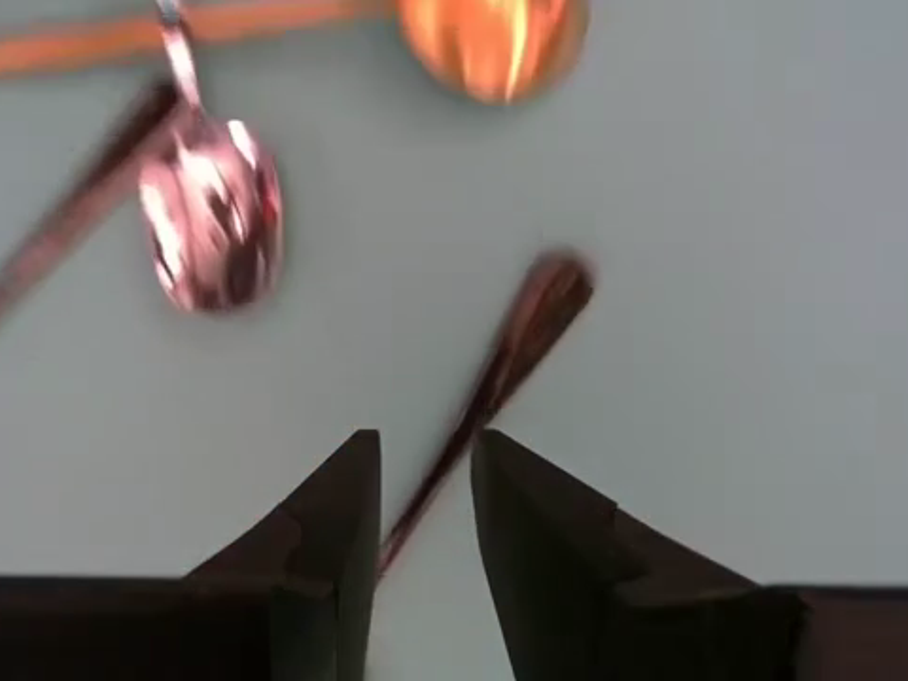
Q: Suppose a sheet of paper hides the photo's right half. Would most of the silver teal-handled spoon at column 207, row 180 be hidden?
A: No
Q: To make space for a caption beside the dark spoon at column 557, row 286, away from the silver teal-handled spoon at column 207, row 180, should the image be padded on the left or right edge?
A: Right
